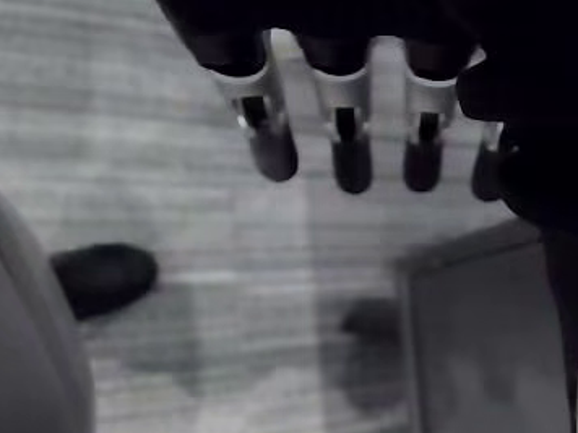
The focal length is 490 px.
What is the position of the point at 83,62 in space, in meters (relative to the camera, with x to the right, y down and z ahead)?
(-0.214, -0.162, 0.623)

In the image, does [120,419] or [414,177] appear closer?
[414,177]

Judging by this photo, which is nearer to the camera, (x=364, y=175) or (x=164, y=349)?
(x=364, y=175)

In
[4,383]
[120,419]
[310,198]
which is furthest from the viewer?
[310,198]

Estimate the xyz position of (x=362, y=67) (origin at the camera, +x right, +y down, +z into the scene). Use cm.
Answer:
(2.0, -4.0, 13.8)

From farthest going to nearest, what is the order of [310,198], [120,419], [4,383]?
1. [310,198]
2. [120,419]
3. [4,383]

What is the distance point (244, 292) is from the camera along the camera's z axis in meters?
0.590

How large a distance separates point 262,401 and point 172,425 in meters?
0.095

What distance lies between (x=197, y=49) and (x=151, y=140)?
51.6cm

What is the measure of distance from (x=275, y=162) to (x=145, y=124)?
1.490ft

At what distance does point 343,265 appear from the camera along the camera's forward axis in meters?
0.622

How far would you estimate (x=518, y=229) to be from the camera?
0.243 m

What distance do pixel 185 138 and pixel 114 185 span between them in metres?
0.093

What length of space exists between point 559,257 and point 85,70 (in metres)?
0.636

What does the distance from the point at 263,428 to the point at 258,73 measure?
0.503 metres

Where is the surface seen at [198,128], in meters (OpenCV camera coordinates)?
(-0.099, -0.098, 0.626)

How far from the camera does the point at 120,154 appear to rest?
0.604m

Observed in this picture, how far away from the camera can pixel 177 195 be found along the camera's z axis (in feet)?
1.977

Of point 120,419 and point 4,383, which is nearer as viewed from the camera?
point 4,383

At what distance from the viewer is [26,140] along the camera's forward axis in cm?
59.2

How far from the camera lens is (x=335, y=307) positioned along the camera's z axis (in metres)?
0.607

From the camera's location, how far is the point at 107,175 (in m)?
0.596

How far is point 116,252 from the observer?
56.0 cm
